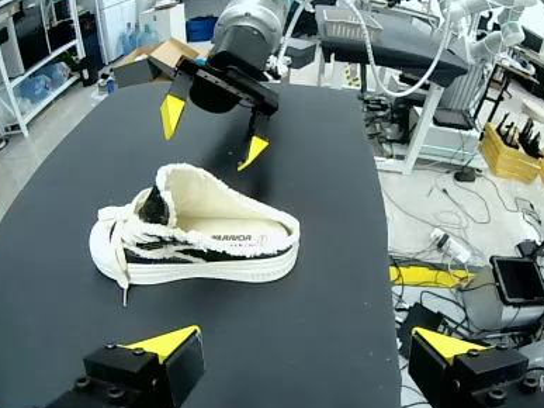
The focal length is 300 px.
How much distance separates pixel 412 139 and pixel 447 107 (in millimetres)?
444

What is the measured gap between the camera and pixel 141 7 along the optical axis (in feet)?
11.023

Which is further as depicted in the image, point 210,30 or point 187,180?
point 210,30

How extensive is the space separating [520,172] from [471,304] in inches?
57.49

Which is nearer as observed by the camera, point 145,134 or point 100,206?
point 100,206

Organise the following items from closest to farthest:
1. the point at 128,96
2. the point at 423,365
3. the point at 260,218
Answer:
the point at 423,365
the point at 260,218
the point at 128,96

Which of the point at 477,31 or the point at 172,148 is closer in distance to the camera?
the point at 172,148

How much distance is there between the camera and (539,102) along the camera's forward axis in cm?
329.0

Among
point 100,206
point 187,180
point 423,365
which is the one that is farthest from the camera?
point 100,206

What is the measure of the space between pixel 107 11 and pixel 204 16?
4.886 feet

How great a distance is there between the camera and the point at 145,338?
0.280 m

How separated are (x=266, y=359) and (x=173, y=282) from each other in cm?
14.1

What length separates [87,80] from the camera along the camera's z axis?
2.799 m

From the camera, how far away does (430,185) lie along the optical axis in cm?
160.0

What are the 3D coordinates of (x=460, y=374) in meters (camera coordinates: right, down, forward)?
(0.052, 0.048, 0.061)

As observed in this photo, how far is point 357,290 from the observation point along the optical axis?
0.322m

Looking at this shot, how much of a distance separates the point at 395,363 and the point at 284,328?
0.411 feet

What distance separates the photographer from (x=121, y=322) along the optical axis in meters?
0.290

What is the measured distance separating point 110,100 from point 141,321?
2.123 feet

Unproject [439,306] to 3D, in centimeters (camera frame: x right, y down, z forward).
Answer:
(62.9, 38.3, 95.0)

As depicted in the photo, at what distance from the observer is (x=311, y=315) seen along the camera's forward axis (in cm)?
30.2

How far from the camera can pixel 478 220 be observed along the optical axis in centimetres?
141.4

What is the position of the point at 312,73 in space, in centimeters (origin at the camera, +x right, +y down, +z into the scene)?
(31.0, -108.1, 227.9)
